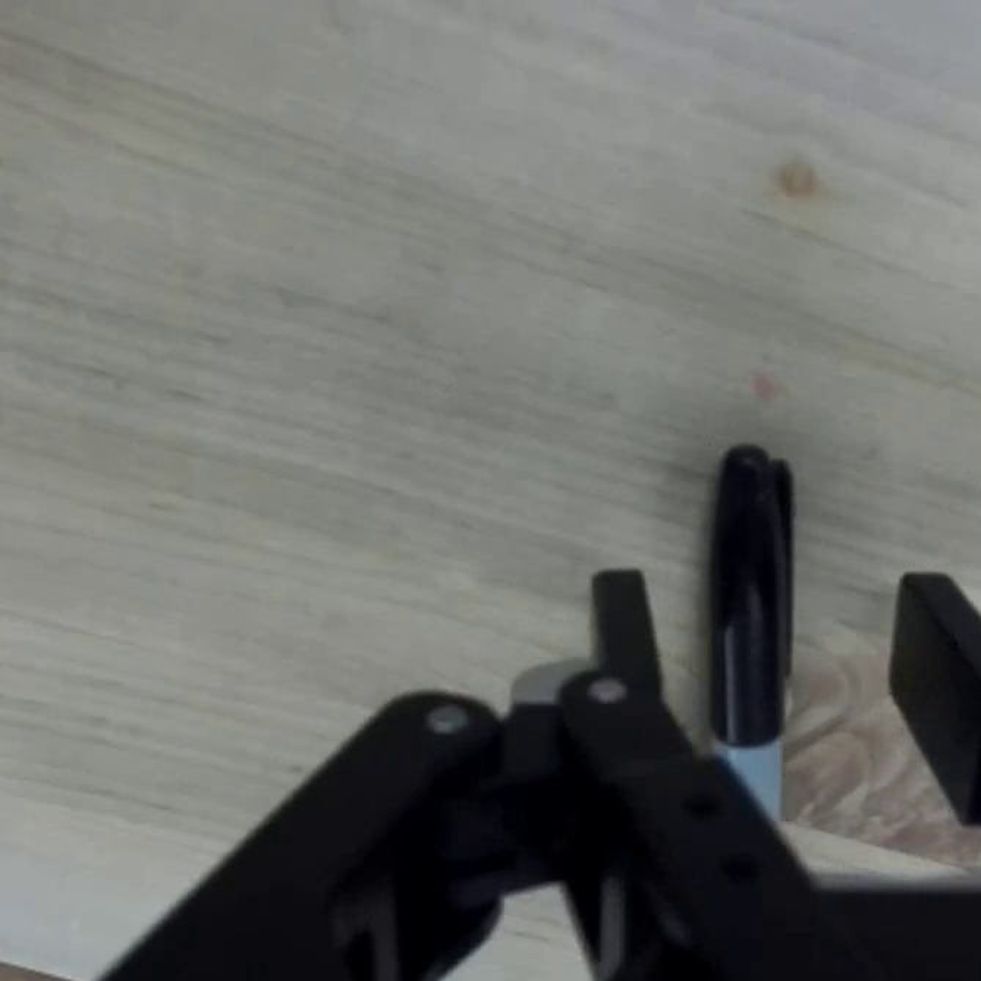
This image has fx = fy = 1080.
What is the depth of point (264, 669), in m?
0.20
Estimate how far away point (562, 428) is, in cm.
17.4
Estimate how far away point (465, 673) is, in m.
0.19
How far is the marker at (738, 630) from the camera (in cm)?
17.1
